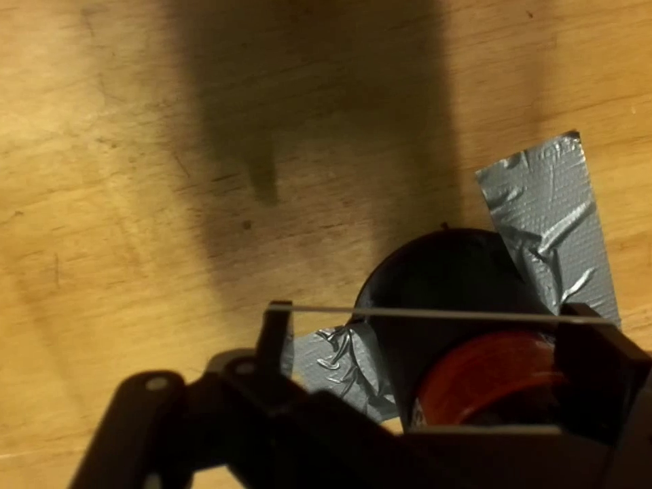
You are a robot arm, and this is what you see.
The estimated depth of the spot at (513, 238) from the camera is 0.236 meters.
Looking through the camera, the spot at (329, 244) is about 0.235 meters away.
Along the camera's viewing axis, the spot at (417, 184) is 0.227 meters out.
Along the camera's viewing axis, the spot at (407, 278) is 0.228 meters out.
